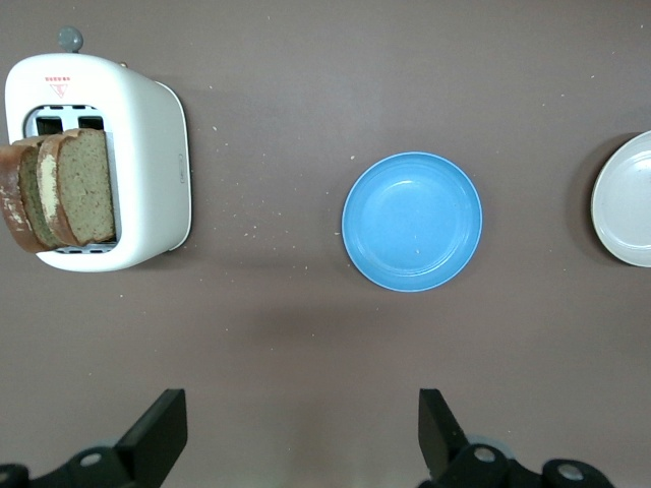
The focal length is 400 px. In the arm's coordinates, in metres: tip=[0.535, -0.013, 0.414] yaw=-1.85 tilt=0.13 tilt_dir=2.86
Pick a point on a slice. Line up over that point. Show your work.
Slice: at (73, 177)
Spot straight below the gripper: (322, 228)
Gap right in the image ≈ -0.217 m
Gap up in the image ≈ 0.086 m
Image right, in the arm's axes = (cos(yaw), sin(yaw)) = (cos(-1.85), sin(-1.85)) = (-0.276, -0.961)
Image up, in the arm's axes = (-sin(yaw), cos(yaw)) = (0.961, -0.276)
Move = gap right * image right + gap up * image up = -0.217 * (-0.276, -0.961) + 0.086 * (0.961, -0.276) = (0.143, 0.185) m
New position = tip + move = (0.535, -0.013) + (0.143, 0.185) = (0.678, 0.172) m
Length of the move = sqrt(0.143^2 + 0.185^2) = 0.234 m
Already lined up (within 0.02 m)? 0.234 >= 0.02, so no
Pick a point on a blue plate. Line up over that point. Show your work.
Blue plate: at (412, 208)
Spot straight below the gripper: (322, 228)
Gap right in the image ≈ 0.130 m
Gap up in the image ≈ 0.028 m
Image right, in the arm's axes = (cos(yaw), sin(yaw)) = (cos(-1.85), sin(-1.85)) = (-0.276, -0.961)
Image up, in the arm's axes = (-sin(yaw), cos(yaw)) = (0.961, -0.276)
Move = gap right * image right + gap up * image up = 0.130 * (-0.276, -0.961) + 0.028 * (0.961, -0.276) = (-0.009, -0.133) m
New position = tip + move = (0.535, -0.013) + (-0.009, -0.133) = (0.526, -0.146) m
Length of the move = sqrt((-0.009)^2 + (-0.133)^2) = 0.133 m
Already lined up (within 0.02 m)? 0.133 >= 0.02, so no
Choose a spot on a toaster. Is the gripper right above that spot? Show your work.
Toaster: at (57, 92)
Spot straight below the gripper: (322, 228)
Gap right in the image ≈ -0.254 m
Gap up in the image ≈ 0.167 m
Image right, in the arm's axes = (cos(yaw), sin(yaw)) = (cos(-1.85), sin(-1.85)) = (-0.276, -0.961)
Image up, in the arm's axes = (-sin(yaw), cos(yaw)) = (0.961, -0.276)
Move = gap right * image right + gap up * image up = -0.254 * (-0.276, -0.961) + 0.167 * (0.961, -0.276) = (0.231, 0.198) m
New position = tip + move = (0.535, -0.013) + (0.231, 0.198) = (0.766, 0.185) m
Length of the move = sqrt(0.231^2 + 0.198^2) = 0.304 m
Lined up (within 0.02 m)? 0.304 >= 0.02, so no
